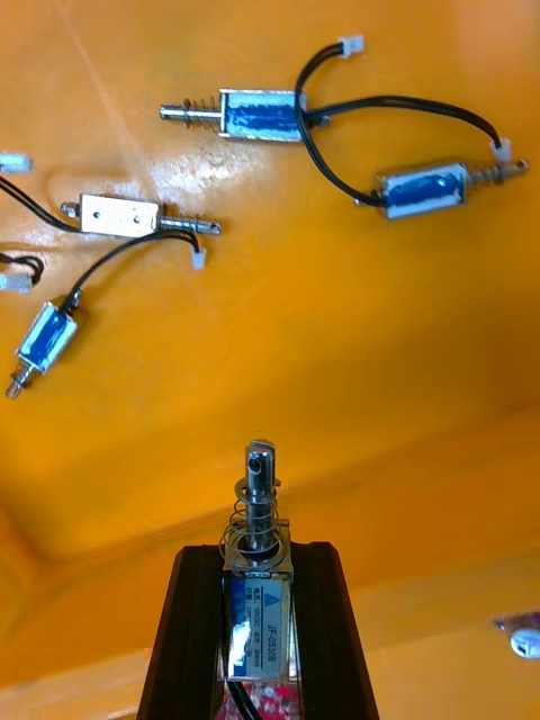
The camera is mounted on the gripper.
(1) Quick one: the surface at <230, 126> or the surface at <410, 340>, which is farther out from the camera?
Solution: the surface at <410, 340>
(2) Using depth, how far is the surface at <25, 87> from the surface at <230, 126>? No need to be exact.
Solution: about 8 cm
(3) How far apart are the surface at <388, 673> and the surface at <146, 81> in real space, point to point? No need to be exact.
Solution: about 33 cm
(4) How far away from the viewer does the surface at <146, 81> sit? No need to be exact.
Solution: about 16 cm
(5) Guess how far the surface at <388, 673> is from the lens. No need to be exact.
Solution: about 26 cm
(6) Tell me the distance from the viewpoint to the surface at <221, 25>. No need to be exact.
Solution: about 16 cm
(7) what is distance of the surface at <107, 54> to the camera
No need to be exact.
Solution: about 16 cm
